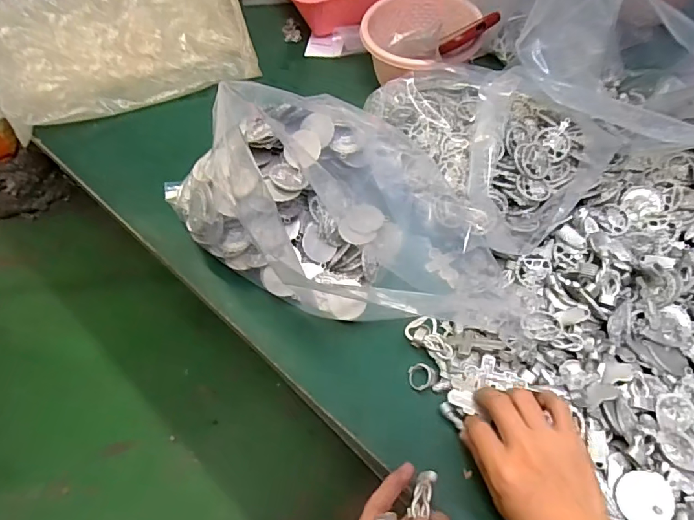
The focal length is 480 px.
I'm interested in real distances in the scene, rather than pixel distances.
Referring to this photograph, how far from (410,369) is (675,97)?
44.8 centimetres

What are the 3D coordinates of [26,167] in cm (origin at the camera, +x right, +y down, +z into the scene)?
(-88.5, -25.5, 133.1)

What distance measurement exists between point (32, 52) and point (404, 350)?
24.58 inches

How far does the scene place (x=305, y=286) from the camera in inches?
18.32

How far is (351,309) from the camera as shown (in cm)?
45.6

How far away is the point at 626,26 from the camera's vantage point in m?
0.607

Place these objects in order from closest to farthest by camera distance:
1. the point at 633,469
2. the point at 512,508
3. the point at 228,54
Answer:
1. the point at 512,508
2. the point at 633,469
3. the point at 228,54

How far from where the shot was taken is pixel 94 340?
3.965 ft

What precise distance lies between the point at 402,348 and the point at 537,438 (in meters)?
0.139

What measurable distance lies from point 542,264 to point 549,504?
21.9cm

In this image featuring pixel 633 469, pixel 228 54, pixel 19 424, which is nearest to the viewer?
pixel 633 469

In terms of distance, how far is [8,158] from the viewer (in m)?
1.296

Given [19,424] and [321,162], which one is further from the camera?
[19,424]

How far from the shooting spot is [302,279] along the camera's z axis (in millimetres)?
466

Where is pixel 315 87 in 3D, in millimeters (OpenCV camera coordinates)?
(-43, -239, 668)

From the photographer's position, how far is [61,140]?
1.971ft

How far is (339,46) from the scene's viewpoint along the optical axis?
0.706 m

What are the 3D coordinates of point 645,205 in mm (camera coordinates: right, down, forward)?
(284, -52, 460)

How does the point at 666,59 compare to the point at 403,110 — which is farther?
the point at 666,59

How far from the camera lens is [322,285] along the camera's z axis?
46.4 centimetres

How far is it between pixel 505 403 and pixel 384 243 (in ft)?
0.619

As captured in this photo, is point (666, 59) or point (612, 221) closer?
point (612, 221)

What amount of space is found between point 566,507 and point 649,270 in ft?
0.749
